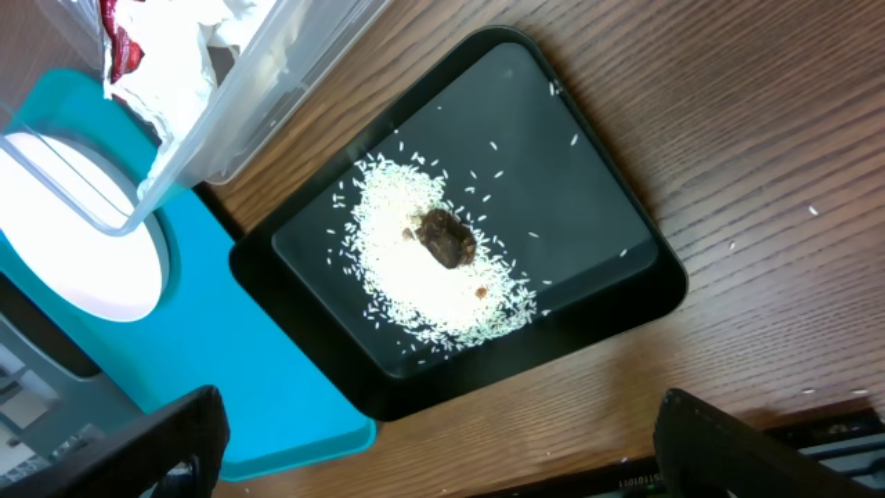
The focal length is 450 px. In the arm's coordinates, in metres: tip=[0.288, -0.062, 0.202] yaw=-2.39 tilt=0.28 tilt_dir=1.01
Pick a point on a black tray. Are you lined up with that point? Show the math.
Black tray: at (663, 282)
Where the gripper would land: (532, 146)
Gap right in the picture ≈ 0.087 m
Gap up in the picture ≈ -0.071 m
Picture right, in the arm's axes = (cos(yaw), sin(yaw)) = (cos(-2.39), sin(-2.39)) = (-0.731, -0.683)
Picture up, in the arm's axes = (-sin(yaw), cos(yaw)) = (0.683, -0.731)
Move = gap right · picture right + gap up · picture up = 0.087 · (-0.731, -0.683) + (-0.071) · (0.683, -0.731) = (-0.112, -0.008) m
New position = tip + move = (0.288, -0.062) + (-0.112, -0.008) = (0.176, -0.070) m
Length of the move = √((-0.112)² + (-0.008)²) = 0.112 m
Lined up (within 0.02 m)? 0.112 ≥ 0.02, so no
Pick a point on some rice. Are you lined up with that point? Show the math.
Rice: at (414, 289)
Where the gripper would land: (532, 146)
Gap right in the picture ≈ -0.077 m
Gap up in the picture ≈ -0.117 m
Picture right, in the arm's axes = (cos(yaw), sin(yaw)) = (cos(-2.39), sin(-2.39)) = (-0.731, -0.683)
Picture up, in the arm's axes = (-sin(yaw), cos(yaw)) = (0.683, -0.731)
Move = gap right · picture right + gap up · picture up = -0.077 · (-0.731, -0.683) + (-0.117) · (0.683, -0.731) = (-0.024, 0.138) m
New position = tip + move = (0.288, -0.062) + (-0.024, 0.138) = (0.264, 0.076) m
Length of the move = √((-0.024)² + 0.138²) = 0.140 m
Lined up (within 0.02 m)? 0.140 ≥ 0.02, so no
